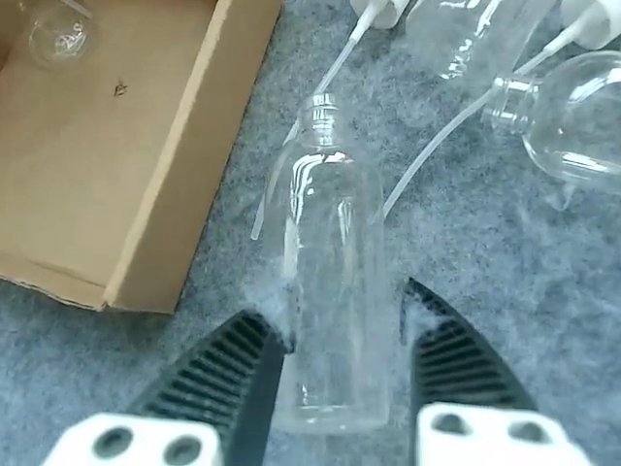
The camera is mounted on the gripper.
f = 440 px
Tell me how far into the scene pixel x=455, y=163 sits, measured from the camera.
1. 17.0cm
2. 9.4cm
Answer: 1
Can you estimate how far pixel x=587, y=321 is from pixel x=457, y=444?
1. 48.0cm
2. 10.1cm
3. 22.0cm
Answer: 2
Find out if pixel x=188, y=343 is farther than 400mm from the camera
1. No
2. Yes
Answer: 1
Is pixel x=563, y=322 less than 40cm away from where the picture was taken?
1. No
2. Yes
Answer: 2
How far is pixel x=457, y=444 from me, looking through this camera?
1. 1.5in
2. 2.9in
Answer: 2
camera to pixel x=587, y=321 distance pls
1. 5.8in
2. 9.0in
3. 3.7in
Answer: 1
